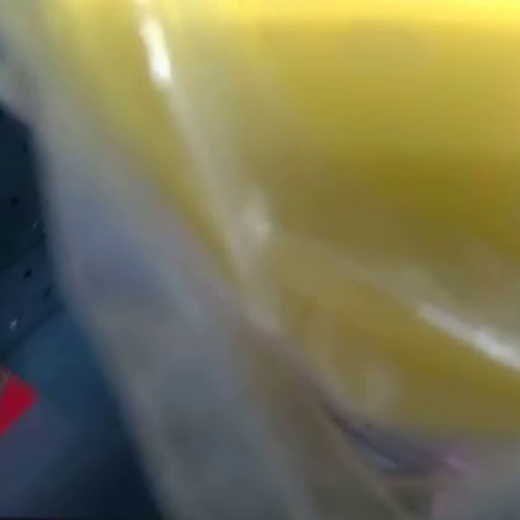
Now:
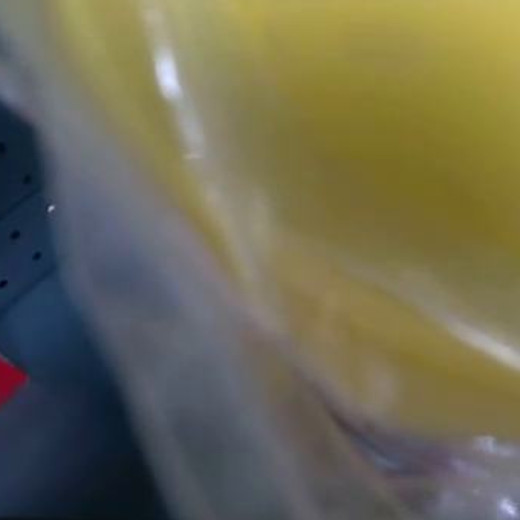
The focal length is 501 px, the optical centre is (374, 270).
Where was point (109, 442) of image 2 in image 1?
[109, 452]
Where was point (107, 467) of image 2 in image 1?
[107, 473]
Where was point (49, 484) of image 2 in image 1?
[56, 489]
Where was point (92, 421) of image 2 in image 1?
[94, 433]
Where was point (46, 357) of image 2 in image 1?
[55, 379]
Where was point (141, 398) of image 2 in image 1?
[137, 412]
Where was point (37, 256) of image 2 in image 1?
[48, 291]
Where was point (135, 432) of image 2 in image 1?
[132, 442]
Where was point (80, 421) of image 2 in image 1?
[83, 434]
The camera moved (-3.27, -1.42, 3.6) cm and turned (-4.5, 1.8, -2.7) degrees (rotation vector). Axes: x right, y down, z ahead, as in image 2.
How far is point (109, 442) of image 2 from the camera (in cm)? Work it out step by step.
Same point in image 1: (109, 452)
Lens distortion: small
Corrected for the turn = (109, 452) rotated by (4.5, -1.8, 2.7) degrees = (88, 399)
Parallax in y = 399 - 442 = -43 px
Pixels from centre = 399 - 270 = 129 px
Depth = (focal length * move down - pixels from centre * move ahead) / parallax = (501 * (-1.42) - 129 * 3.6) / (-43) = (-711.42 - 464.4) / (-43) = -1175.82 / (-43) = 27.3 cm
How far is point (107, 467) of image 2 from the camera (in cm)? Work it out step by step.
Same point in image 1: (107, 473)
Lens distortion: small
Corrected for the turn = (107, 473) rotated by (4.5, -1.8, 2.7) degrees = (86, 419)
Parallax in y = 419 - 467 = -48 px
Pixels from centre = 419 - 270 = 149 px
Depth = (focal length * move down - pixels from centre * move ahead) / parallax = (501 * (-1.42) - 149 * 3.6) / (-48) = (-711.42 - 536.4) / (-48) = -1247.82 / (-48) = 26.0 cm
